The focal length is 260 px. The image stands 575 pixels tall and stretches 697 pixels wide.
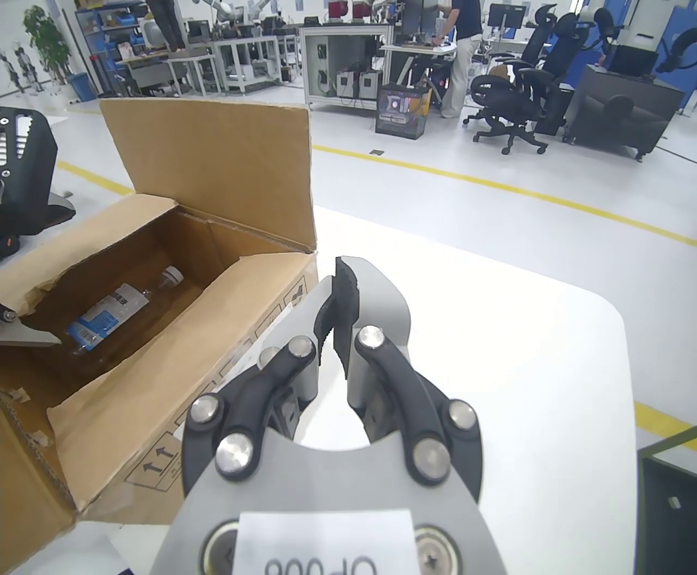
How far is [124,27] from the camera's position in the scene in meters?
3.936

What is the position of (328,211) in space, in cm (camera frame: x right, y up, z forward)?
(-2.2, 15.6, 59.1)

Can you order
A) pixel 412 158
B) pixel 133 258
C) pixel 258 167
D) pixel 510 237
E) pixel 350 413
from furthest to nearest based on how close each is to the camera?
pixel 412 158 > pixel 510 237 > pixel 133 258 > pixel 350 413 > pixel 258 167

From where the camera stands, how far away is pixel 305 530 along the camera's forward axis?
4.8 centimetres

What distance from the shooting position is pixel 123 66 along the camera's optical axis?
3921 mm

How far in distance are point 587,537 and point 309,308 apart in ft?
1.184

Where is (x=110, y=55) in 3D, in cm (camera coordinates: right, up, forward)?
(-376.0, 378.3, 391.7)

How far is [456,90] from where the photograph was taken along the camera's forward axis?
2721 millimetres

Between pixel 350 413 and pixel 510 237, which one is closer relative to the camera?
pixel 350 413

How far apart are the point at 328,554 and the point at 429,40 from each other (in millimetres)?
3529

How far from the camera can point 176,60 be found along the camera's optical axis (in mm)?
3813

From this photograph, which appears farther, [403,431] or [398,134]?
[398,134]

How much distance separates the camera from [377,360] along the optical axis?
0.077m

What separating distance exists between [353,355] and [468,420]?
0.119 ft

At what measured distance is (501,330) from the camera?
1.205 feet

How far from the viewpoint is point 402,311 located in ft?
0.298

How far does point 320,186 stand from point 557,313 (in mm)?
1750

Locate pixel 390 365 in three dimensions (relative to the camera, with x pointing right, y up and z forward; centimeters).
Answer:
(1.6, -2.5, 7.7)

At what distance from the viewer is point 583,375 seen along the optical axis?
0.316 meters

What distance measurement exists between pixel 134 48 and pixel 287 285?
6.329 metres

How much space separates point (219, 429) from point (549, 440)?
366 millimetres

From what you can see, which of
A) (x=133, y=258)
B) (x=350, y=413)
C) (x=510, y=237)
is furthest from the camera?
(x=510, y=237)

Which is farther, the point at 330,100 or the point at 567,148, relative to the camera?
the point at 330,100
